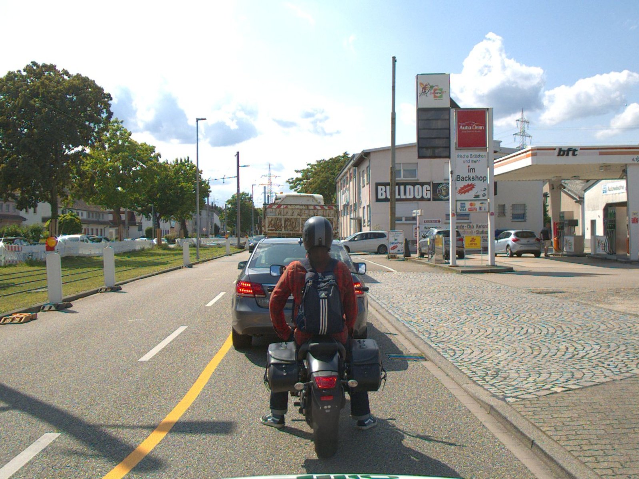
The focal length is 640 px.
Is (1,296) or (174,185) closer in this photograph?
(1,296)

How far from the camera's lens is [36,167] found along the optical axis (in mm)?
37440

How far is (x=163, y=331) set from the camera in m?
10.3

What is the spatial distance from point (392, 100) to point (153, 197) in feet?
140

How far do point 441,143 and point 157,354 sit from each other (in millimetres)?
19304

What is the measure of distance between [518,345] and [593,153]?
22807 millimetres

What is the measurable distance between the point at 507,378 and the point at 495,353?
1383 millimetres

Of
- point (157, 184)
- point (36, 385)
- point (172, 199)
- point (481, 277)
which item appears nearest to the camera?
point (36, 385)

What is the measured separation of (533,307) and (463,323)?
2452 mm

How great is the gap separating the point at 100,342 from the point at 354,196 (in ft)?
181

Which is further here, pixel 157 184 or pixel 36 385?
pixel 157 184

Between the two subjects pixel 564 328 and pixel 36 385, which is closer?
pixel 36 385

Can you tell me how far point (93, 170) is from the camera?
53.4 metres

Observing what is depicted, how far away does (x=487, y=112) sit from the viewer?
84.5 ft

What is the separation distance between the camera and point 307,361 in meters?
4.79

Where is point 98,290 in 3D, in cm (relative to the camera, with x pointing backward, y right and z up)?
(-1813, -624, -137)

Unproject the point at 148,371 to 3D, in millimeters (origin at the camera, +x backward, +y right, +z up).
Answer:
(-7275, -1927, -1420)

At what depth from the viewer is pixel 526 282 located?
1887 centimetres

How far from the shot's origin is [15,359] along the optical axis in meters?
8.31

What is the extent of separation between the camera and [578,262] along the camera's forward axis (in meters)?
29.6

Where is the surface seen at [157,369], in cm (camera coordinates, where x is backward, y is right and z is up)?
(-738, -185, -142)

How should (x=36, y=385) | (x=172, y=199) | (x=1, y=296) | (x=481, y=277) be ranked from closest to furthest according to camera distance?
(x=36, y=385) < (x=1, y=296) < (x=481, y=277) < (x=172, y=199)

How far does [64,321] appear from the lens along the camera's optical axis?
12.1m
